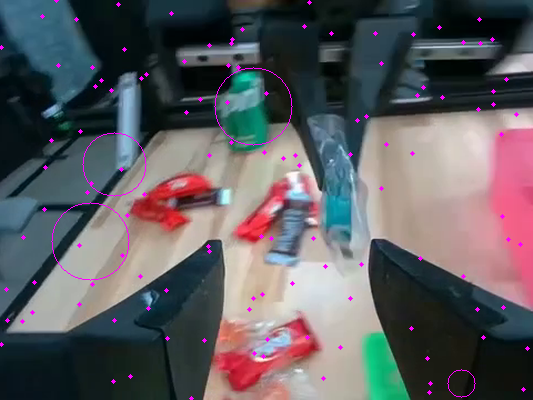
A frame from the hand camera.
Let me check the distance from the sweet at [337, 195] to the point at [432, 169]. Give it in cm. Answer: Approximately 33.4 centimeters.
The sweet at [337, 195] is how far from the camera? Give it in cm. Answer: Approximately 14.8 centimeters.
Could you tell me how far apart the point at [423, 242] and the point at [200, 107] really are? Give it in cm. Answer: Approximately 45.1 centimeters.
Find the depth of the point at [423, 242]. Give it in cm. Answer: Approximately 35.3 centimeters.
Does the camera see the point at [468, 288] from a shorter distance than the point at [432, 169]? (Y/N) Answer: Y.
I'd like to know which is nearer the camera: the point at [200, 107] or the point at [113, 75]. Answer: The point at [200, 107].
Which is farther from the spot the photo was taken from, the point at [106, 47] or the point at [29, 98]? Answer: The point at [106, 47].
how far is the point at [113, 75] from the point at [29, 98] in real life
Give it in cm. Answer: Approximately 306.4 centimeters.
